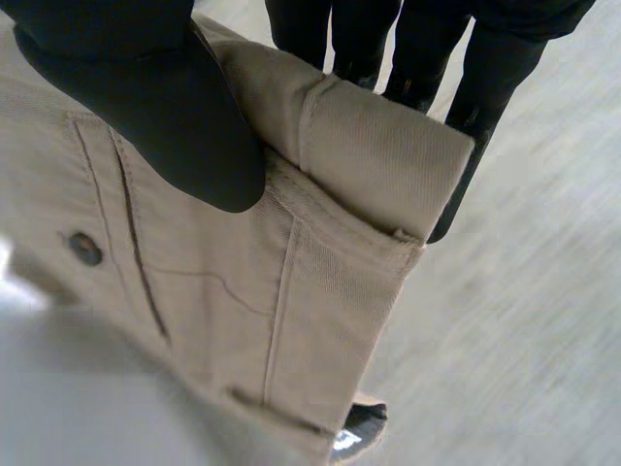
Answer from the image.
The spot at 548,229: less than 0.3 metres from camera? Return a boolean.
Answer: false
I'd like the distance from the camera to the spot at 562,372. A rough figure will do.
Answer: 0.44 metres
Work out how far the spot at 494,339 is from the camera's viewpoint. A rough figure will do.
Answer: 0.47 metres
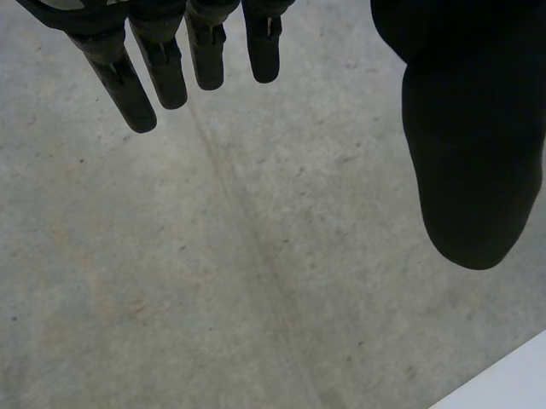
The spot at 20,235: less than 0.32 metres from camera? Return a boolean.
Answer: false
I'd like the distance from the camera to the spot at 123,383. A rough figure will do.
Answer: 0.58 metres
Work out how far the spot at 421,354 is from the camera's viewpoint. A rough figure will do.
Answer: 0.71 metres
